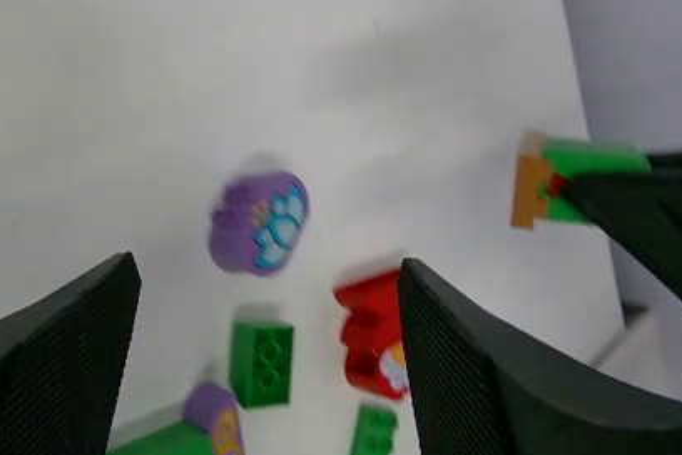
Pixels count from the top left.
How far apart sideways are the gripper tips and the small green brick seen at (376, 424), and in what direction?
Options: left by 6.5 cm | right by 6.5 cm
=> right by 6.5 cm
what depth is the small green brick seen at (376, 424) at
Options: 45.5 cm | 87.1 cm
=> 45.5 cm
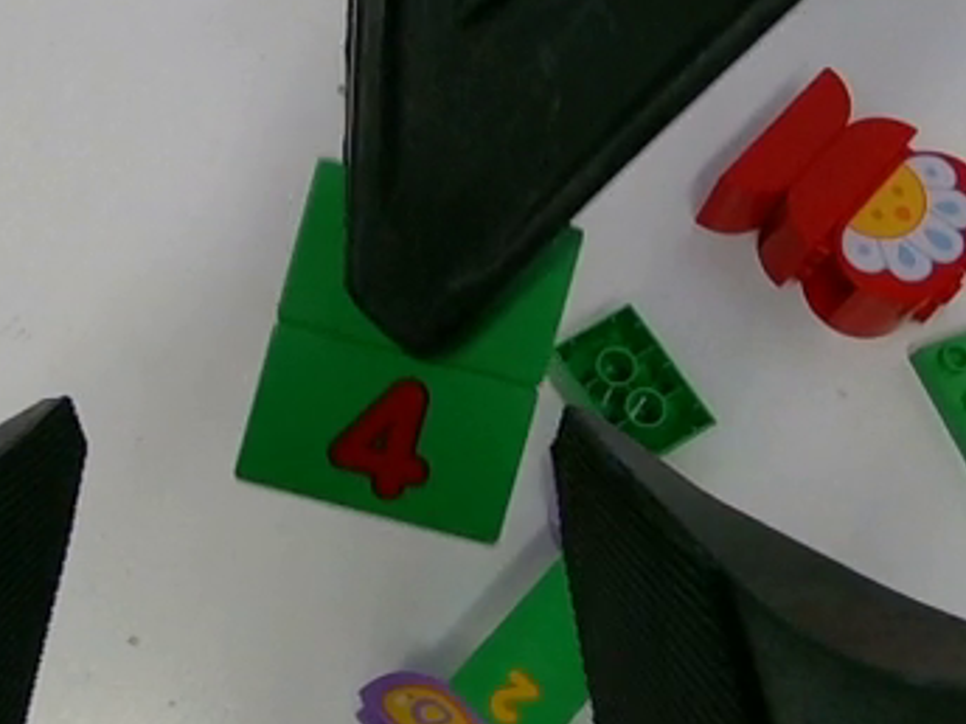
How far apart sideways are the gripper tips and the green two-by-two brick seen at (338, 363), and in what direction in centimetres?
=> Right by 0.4 cm
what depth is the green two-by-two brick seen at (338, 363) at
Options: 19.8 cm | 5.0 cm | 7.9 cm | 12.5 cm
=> 12.5 cm
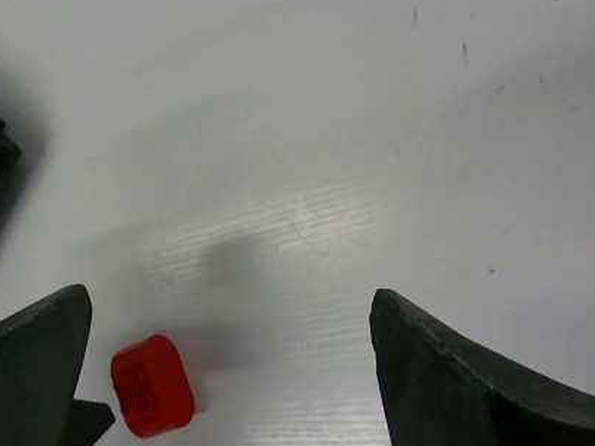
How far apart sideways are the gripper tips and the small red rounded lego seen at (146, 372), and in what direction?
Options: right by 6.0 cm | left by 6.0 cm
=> left by 6.0 cm
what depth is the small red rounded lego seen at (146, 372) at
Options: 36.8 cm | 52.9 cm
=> 36.8 cm
